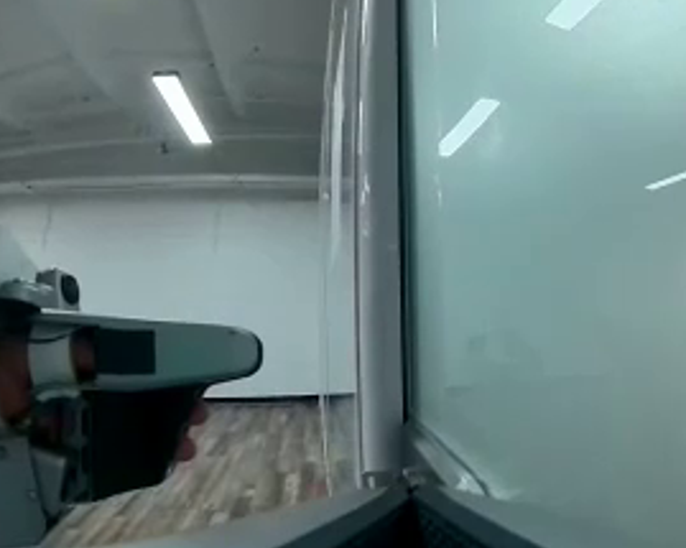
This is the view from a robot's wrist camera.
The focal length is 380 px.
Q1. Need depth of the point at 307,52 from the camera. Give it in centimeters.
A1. 416.2

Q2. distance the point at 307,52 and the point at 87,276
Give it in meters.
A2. 3.950

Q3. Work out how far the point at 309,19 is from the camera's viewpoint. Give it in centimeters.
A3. 374.3

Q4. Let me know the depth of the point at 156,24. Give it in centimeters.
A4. 358.8

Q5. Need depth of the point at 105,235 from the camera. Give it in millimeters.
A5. 4954

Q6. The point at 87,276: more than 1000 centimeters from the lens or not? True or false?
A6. false

